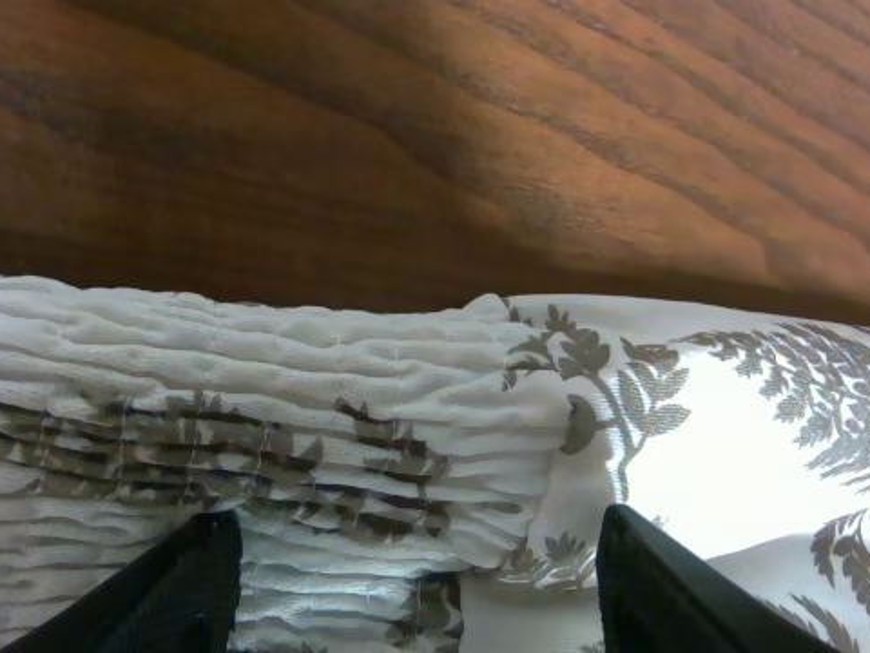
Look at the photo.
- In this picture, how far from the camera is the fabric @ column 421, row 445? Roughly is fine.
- Depth: 9 cm.
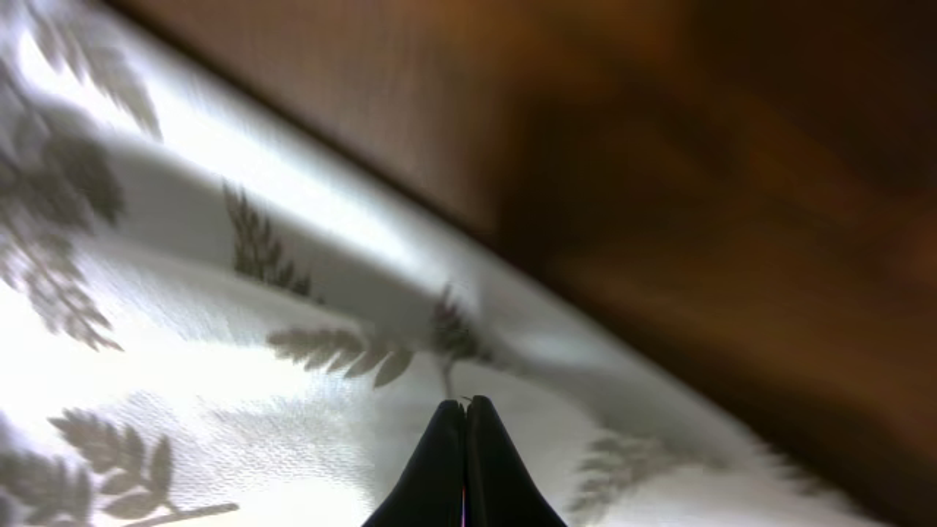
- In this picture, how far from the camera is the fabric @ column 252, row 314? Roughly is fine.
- Depth: 11 cm.
